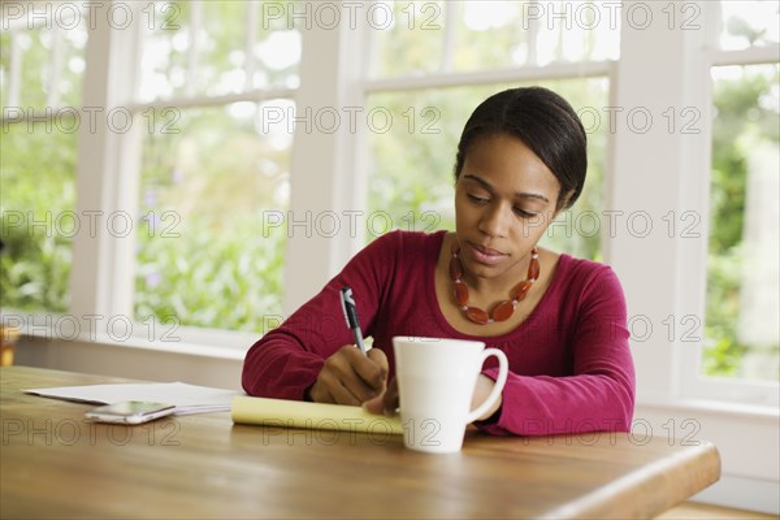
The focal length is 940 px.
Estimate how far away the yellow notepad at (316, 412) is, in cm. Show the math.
Opposite edges: (231, 408), (402, 425)
True size ≈ 22.8 cm
Size in pixels = √((402 − 231)² + (425 − 408)²) = 172 px
Depth = focal length × true size / size in pixels = 940 × 22.8 / 172 = 124.6 cm
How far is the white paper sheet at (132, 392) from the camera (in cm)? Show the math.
Opposite edges: (24, 392), (241, 393)
True size ≈ 34.7 cm
Size in pixels = √((241 − 24)² + (393 − 392)²) = 217 px
Depth = focal length × true size / size in pixels = 940 × 34.7 / 217 = 150.3 cm
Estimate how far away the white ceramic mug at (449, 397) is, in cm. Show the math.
Opposite edges: (450, 339), (450, 453)
True size ≈ 13.1 cm
Size in pixels = 453 − 339 = 114 px
Depth = focal length × true size / size in pixels = 940 × 13.1 / 114 = 108.0 cm
